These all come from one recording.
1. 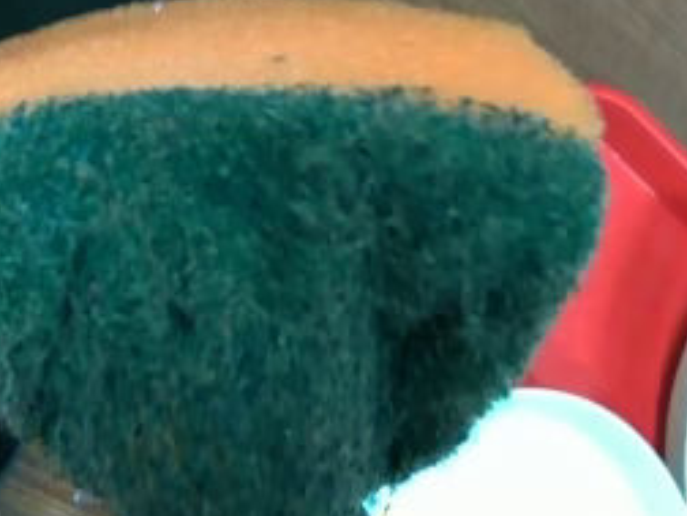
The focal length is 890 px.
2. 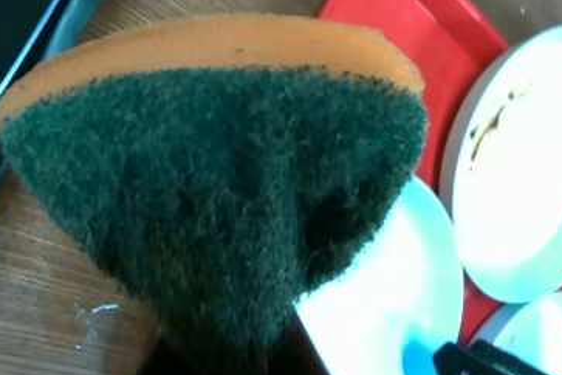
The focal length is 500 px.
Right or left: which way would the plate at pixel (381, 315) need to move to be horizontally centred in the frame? Left
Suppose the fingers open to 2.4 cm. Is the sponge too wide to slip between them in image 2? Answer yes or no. Yes
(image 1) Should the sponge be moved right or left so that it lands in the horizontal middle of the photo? Right
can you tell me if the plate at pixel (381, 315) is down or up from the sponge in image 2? Down
